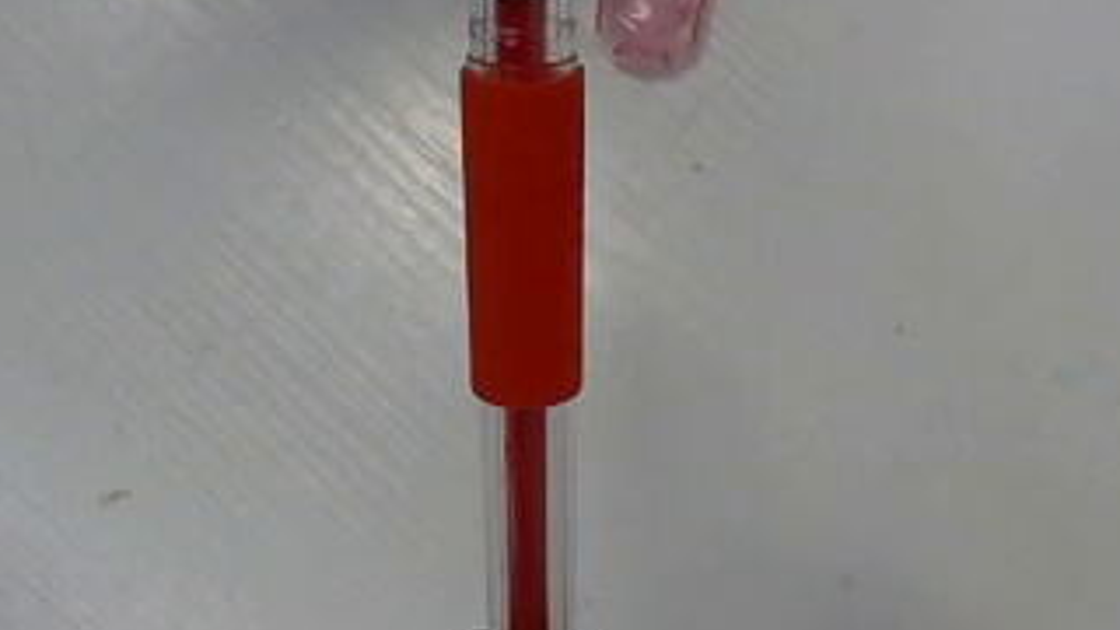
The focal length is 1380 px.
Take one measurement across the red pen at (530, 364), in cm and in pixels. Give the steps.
Actual size ≈ 1.1 cm
Endpoints: (470, 364), (582, 364)
Size in the image = 582 − 470 = 112 px
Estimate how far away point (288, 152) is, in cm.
27.7
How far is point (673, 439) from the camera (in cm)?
27.8
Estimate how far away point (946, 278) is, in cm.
27.4
